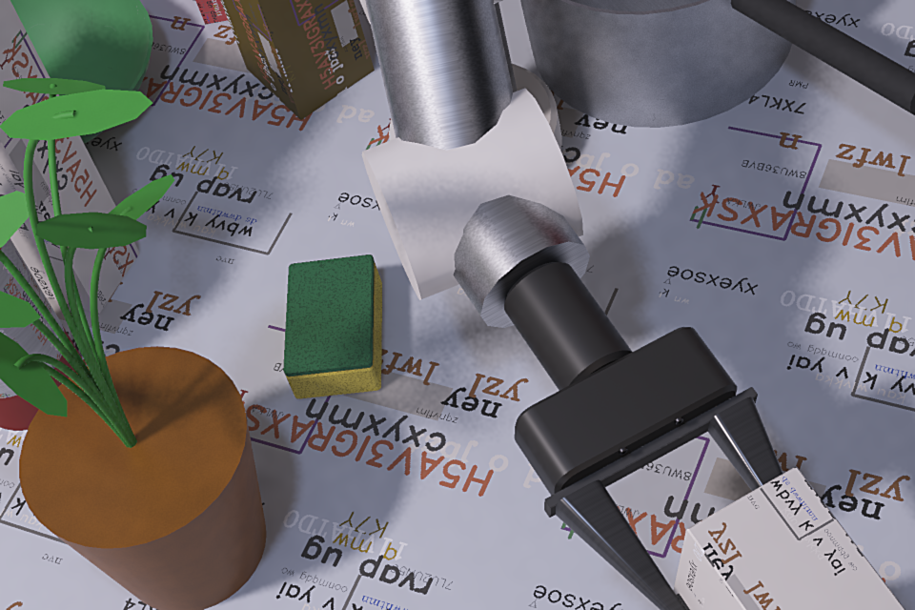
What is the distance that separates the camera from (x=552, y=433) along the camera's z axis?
0.91m

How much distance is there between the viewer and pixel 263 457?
1147 mm

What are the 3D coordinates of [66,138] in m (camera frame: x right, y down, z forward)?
(-0.254, -0.108, 1.152)

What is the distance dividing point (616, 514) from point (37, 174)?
18.19 inches

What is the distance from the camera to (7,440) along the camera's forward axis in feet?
3.90

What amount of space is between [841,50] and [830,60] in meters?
0.01

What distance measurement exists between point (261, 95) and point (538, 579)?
0.47 metres

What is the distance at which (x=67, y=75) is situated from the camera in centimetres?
138.2

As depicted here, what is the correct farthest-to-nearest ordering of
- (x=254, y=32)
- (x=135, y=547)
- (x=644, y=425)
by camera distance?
1. (x=254, y=32)
2. (x=135, y=547)
3. (x=644, y=425)

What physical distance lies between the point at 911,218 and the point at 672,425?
336 millimetres

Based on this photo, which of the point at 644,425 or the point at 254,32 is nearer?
the point at 644,425

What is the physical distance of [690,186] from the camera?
121.8cm

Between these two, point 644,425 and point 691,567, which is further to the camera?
point 644,425

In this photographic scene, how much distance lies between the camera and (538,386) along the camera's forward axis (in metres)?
1.14

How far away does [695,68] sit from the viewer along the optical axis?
1.21 meters

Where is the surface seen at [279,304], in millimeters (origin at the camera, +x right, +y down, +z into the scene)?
(-122, 0, 1218)

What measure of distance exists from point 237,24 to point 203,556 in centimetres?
44.5

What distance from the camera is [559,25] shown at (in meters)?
1.21

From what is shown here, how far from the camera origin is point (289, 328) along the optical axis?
1162 millimetres

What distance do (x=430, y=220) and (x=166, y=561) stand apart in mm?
248

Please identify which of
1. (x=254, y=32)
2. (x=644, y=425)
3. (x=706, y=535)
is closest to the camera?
(x=706, y=535)

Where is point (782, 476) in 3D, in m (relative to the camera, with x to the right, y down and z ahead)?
(0.153, 0.080, 0.834)
